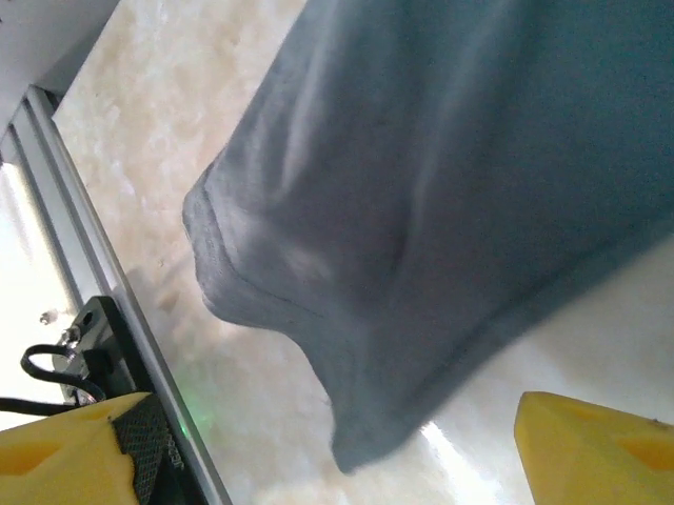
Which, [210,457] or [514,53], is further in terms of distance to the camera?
[210,457]

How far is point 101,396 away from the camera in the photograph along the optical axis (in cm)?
23.2

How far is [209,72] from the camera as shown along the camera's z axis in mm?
234

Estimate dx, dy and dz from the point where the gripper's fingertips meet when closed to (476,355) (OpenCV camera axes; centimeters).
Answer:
(4.9, -0.1, 5.3)

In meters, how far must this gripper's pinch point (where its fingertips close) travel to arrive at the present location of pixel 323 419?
0.091

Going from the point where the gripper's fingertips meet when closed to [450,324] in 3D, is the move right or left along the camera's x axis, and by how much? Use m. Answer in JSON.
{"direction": "right", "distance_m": 0.040}

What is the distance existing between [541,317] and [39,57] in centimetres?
40.0

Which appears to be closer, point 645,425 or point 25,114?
point 645,425

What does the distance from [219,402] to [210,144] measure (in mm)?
137

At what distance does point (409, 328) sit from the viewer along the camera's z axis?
0.508ft

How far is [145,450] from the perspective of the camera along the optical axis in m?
0.086

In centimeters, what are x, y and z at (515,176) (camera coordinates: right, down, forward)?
(5.9, -2.7, 13.7)

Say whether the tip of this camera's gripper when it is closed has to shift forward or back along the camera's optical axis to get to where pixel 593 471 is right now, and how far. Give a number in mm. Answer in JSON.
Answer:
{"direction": "back", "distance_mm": 27}

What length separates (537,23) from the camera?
0.134 m

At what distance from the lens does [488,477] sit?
5.62 inches

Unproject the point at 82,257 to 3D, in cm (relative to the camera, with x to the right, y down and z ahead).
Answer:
(-17.3, 0.0, 28.0)

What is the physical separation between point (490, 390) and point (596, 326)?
0.133ft

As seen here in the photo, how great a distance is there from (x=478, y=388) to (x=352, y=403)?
52mm

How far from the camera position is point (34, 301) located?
30.7 cm

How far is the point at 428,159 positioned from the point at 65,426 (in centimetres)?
12.6

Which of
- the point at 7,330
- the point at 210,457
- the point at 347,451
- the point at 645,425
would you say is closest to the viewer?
the point at 645,425

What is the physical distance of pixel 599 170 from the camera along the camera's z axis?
0.422 feet

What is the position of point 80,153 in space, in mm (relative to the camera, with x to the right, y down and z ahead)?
(-185, -75, 295)

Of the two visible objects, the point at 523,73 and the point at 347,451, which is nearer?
the point at 523,73

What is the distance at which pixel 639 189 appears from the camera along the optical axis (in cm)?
12.3

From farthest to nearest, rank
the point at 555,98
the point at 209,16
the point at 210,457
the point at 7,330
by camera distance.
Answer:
the point at 7,330
the point at 209,16
the point at 210,457
the point at 555,98

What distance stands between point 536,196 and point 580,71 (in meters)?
0.042
